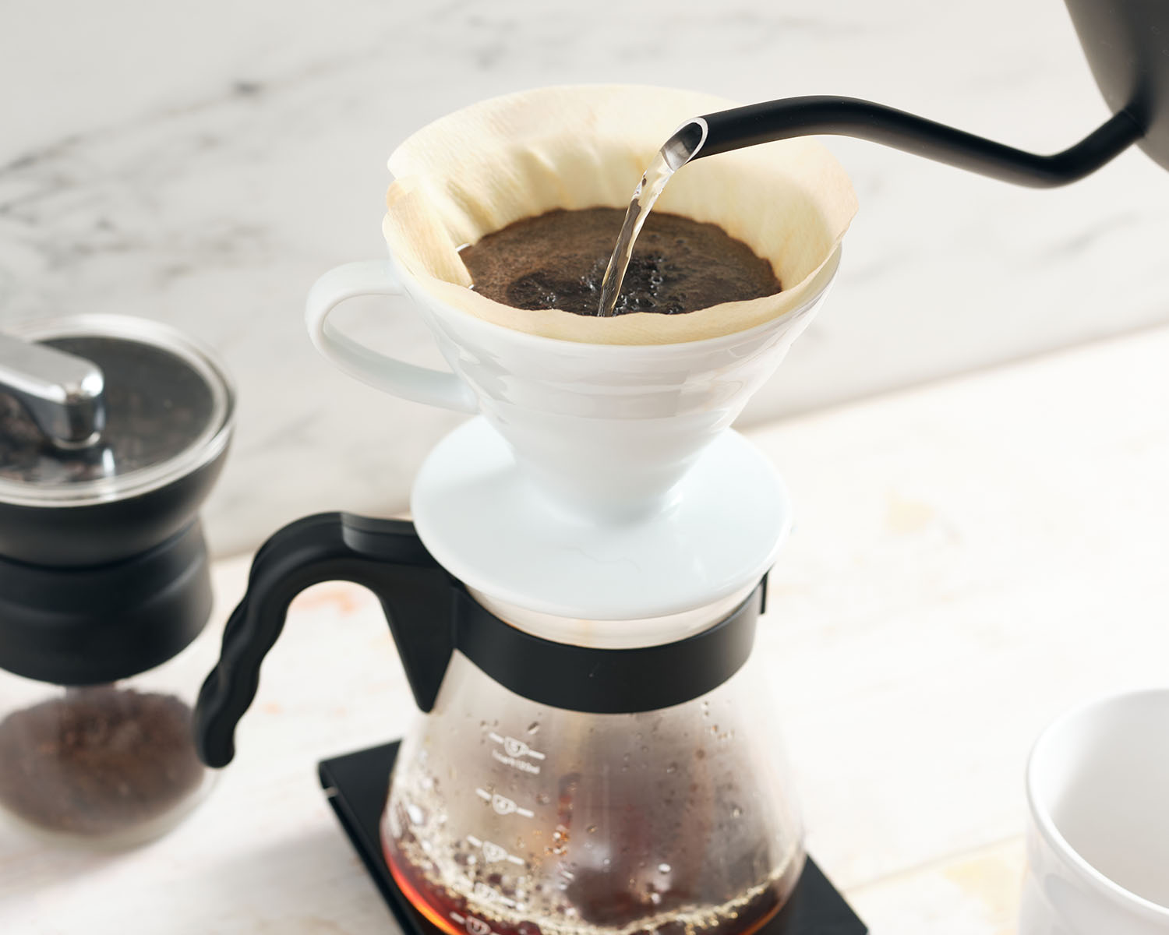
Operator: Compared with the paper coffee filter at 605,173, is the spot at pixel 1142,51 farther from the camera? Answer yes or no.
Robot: no
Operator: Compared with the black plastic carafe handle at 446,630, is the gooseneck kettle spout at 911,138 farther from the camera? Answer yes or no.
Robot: no
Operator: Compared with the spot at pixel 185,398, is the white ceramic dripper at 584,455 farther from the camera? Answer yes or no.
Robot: no
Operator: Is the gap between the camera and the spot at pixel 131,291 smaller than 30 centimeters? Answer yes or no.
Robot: no
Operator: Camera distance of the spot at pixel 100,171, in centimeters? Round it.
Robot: approximately 67 centimeters
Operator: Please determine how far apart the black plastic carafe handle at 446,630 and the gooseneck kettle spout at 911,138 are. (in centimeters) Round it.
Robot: approximately 19 centimeters
